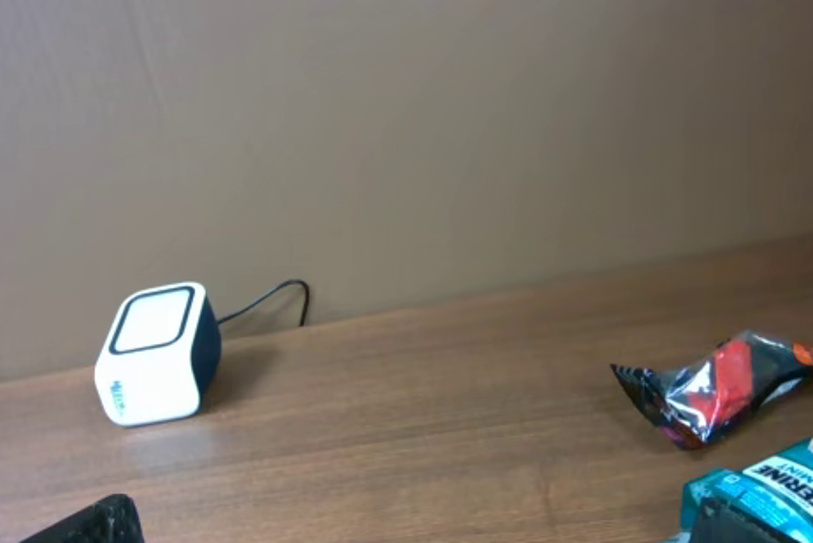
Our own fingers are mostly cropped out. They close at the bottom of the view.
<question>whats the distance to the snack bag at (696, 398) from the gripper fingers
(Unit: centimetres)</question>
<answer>33.9 cm</answer>
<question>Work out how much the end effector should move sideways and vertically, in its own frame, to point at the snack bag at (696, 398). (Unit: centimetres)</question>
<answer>18.4 cm to the right and 13.6 cm down</answer>
